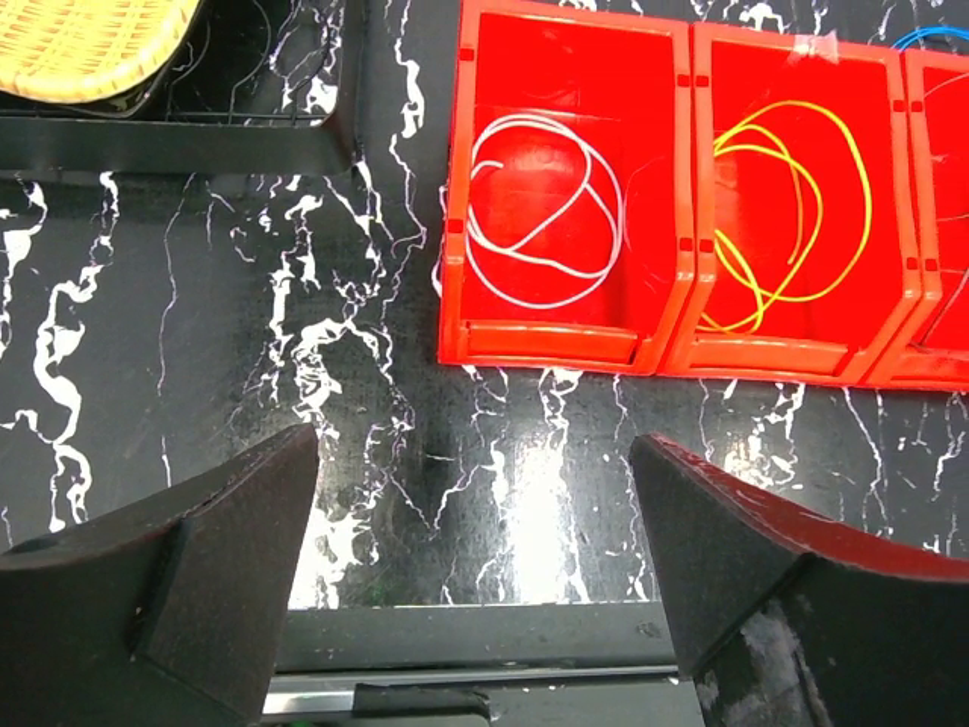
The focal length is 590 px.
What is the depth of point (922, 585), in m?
0.056
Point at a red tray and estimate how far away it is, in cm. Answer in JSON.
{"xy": [607, 74], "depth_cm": 32.9}
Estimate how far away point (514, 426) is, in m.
0.342
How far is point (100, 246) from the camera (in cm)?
32.9
